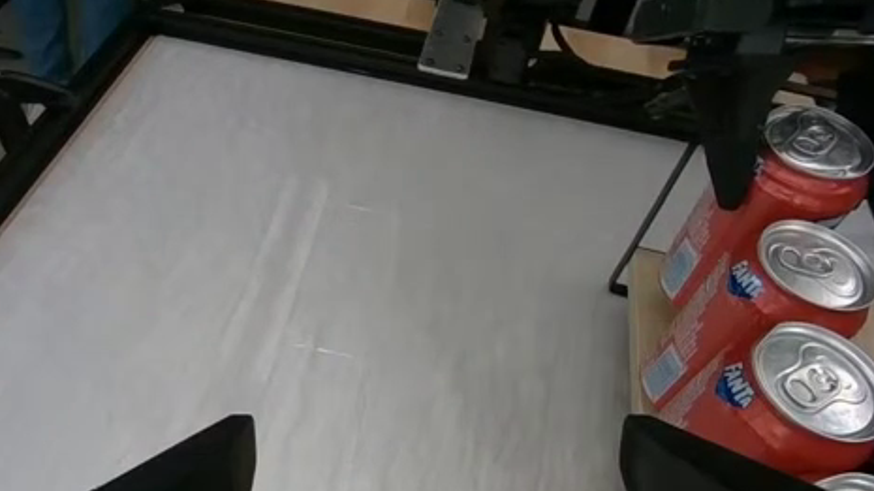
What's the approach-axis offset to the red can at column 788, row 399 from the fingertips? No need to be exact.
Roughly 112 mm.
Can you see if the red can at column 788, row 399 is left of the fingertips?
No.
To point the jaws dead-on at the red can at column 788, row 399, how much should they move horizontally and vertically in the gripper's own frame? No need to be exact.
Right 146 mm / down 47 mm.
